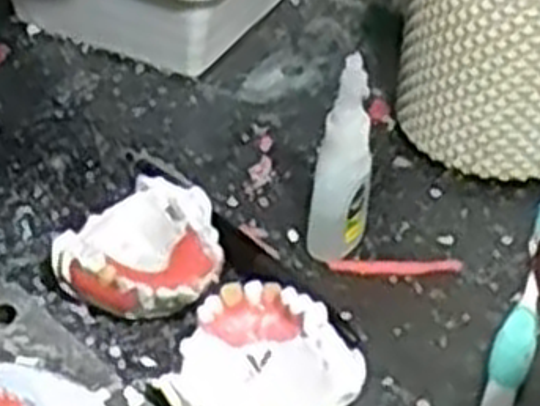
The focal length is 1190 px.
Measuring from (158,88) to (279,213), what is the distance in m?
0.10

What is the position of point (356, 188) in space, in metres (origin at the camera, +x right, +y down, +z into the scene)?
(0.034, -0.006, 0.470)

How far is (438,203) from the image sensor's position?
0.52 m

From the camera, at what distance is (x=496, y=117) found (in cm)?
51.4

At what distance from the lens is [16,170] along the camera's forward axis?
1.708ft

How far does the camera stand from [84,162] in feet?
1.74

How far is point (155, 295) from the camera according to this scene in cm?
44.1

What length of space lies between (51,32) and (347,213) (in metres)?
0.22

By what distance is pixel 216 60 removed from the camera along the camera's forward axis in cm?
59.8

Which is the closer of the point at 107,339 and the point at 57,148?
the point at 107,339

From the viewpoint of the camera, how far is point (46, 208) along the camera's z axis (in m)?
0.50

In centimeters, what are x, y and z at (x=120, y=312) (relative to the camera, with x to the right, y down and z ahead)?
(-5.6, 4.1, 44.8)

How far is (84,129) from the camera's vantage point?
0.55 m

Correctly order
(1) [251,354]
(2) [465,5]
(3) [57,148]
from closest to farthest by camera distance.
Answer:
(1) [251,354] < (2) [465,5] < (3) [57,148]

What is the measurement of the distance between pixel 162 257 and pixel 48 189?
0.07 meters

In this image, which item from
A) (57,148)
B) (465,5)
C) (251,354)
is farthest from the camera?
(57,148)

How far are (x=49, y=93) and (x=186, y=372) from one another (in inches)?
7.89

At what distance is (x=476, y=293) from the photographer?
0.48 metres

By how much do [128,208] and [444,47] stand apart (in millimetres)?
151

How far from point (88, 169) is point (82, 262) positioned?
0.281ft

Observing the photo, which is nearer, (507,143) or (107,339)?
(107,339)

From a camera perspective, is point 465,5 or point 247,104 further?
point 247,104

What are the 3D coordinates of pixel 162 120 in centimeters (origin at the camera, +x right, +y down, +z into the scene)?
(-5.0, -3.9, 55.8)
